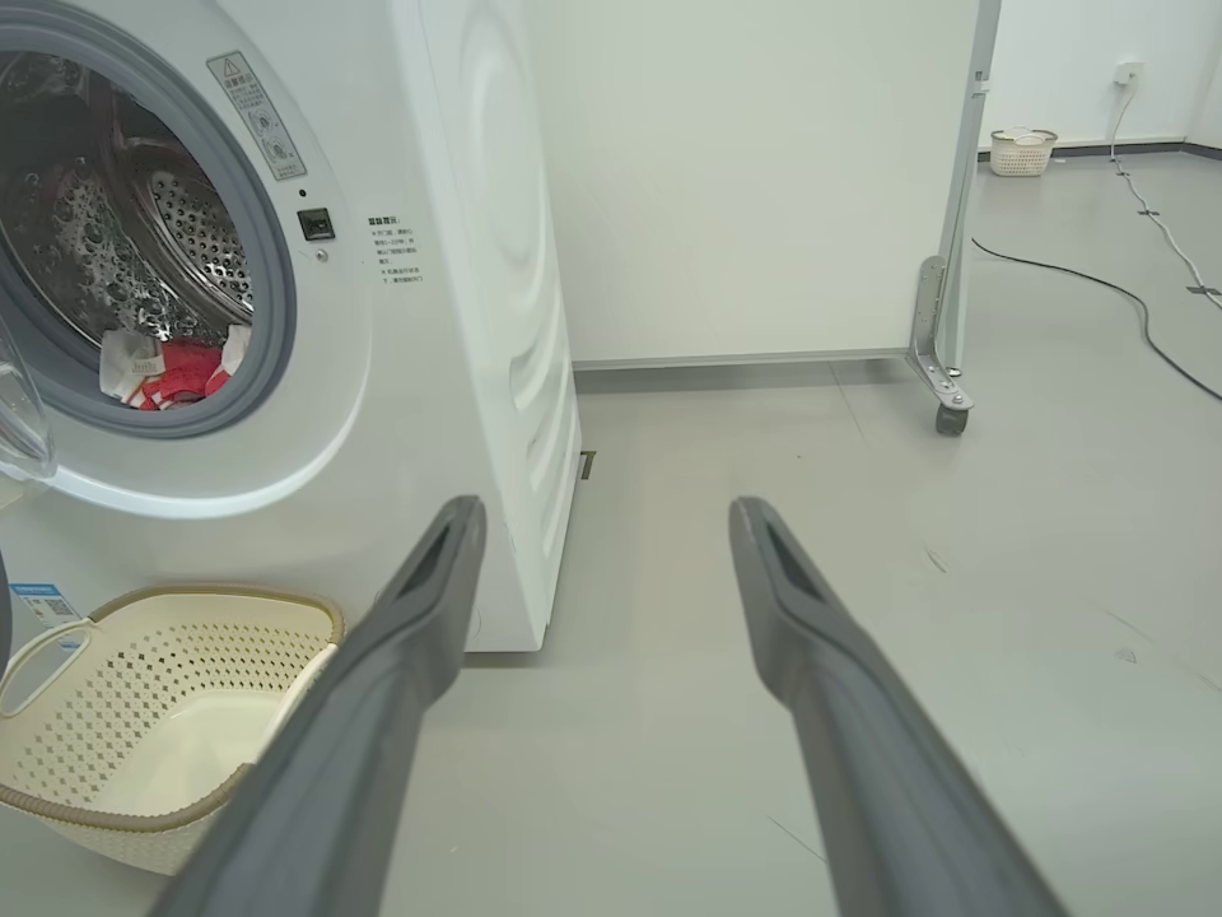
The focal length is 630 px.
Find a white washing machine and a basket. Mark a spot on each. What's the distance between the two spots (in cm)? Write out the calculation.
White washing machine: at (359, 195), depth ≈ 38.1 cm
Basket: at (127, 746), depth ≈ 57.0 cm
Difference across the image ≈ 51.6 cm
Depth difference = 57.0 − 38.1 = 18.9 cm
Straight-line distance = √(difference across the image² + depth difference²) = √(51.6² + 18.9²) = 55.0 cm
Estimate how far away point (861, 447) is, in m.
0.902
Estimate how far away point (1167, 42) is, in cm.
204.5
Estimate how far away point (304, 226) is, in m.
0.410
